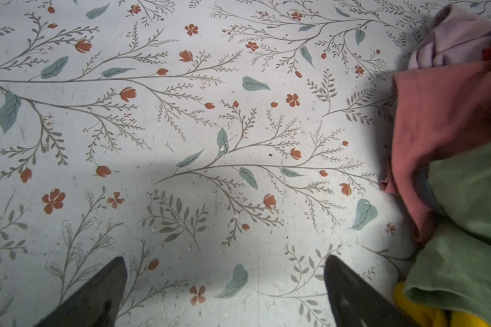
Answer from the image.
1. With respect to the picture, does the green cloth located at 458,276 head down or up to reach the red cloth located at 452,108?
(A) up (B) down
A
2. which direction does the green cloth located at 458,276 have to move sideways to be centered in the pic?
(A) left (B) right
A
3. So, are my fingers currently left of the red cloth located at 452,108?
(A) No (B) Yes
B
